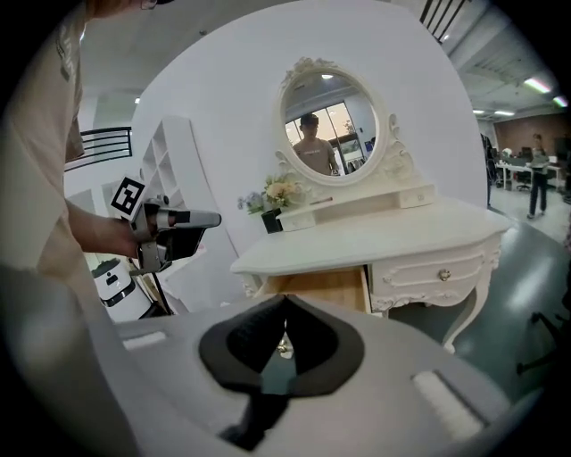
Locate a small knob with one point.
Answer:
(444, 275)

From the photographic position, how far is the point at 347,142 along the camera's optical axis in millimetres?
583

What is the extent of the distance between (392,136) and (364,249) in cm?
56.5

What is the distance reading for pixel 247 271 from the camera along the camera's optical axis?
461mm

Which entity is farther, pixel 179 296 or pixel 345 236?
pixel 179 296

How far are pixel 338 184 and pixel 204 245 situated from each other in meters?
0.986

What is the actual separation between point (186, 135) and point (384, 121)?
1387 millimetres

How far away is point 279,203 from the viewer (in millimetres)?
701

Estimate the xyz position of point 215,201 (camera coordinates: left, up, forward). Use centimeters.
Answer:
(60.0, 21.8, 104.7)

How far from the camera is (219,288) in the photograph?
95.0 cm

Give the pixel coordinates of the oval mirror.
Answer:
[327, 124]

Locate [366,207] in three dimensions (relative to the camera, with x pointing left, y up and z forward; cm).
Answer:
(-36.3, 9.0, 56.2)

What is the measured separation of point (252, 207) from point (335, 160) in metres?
0.529

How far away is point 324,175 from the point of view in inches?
25.05

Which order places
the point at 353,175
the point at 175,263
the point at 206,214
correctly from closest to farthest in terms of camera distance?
the point at 206,214 → the point at 353,175 → the point at 175,263

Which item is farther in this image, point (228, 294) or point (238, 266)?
point (228, 294)

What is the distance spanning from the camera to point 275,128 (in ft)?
2.057

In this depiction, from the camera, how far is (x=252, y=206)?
31.03 inches

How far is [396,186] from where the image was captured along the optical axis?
1.480 feet
